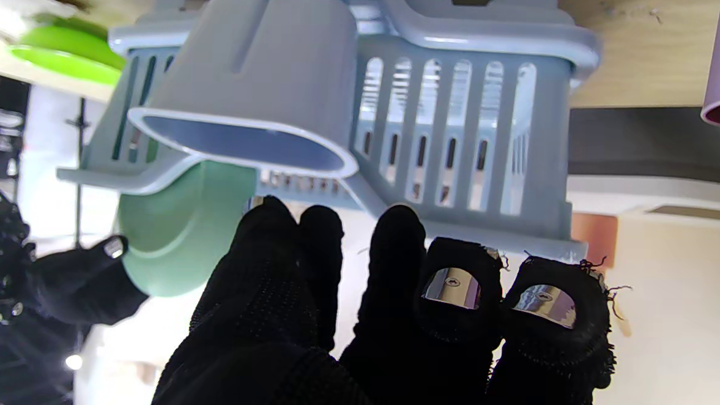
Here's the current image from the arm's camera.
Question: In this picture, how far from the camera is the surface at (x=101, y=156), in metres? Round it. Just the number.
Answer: 0.30

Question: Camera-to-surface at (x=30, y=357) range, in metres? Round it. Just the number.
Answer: 3.34

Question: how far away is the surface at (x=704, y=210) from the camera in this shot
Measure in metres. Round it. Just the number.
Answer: 0.41

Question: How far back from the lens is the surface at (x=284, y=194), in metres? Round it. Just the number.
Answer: 0.52

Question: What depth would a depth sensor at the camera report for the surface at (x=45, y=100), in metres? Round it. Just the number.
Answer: 2.18

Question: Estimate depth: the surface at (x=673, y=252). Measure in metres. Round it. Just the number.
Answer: 0.42

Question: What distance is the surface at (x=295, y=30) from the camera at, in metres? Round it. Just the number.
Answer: 0.20

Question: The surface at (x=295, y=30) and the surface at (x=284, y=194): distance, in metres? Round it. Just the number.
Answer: 0.35

